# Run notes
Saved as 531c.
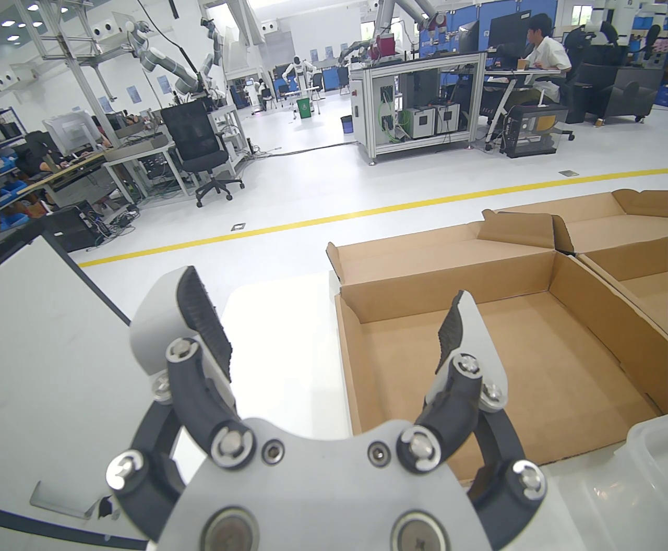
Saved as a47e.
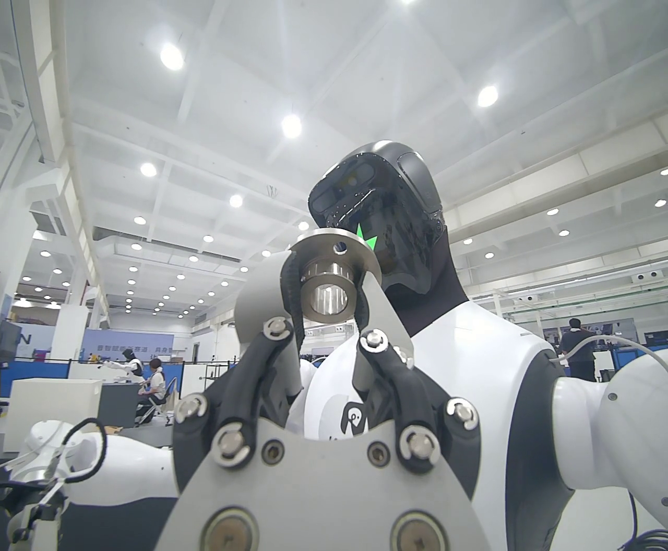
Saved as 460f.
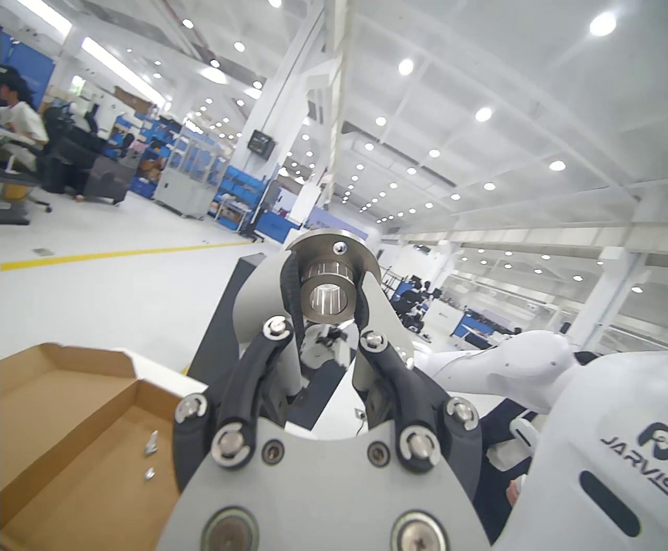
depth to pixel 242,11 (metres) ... 4.6
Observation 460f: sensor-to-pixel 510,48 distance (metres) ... 3.4
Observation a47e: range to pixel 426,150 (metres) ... 3.9
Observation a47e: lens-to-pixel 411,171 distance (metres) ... 0.3
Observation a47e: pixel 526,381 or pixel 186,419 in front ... pixel 186,419
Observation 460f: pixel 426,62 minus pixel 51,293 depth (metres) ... 2.8
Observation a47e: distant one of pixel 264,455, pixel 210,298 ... pixel 210,298
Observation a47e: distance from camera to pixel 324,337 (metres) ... 7.5
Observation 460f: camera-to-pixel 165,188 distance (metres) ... 5.5
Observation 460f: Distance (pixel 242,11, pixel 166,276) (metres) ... 5.7
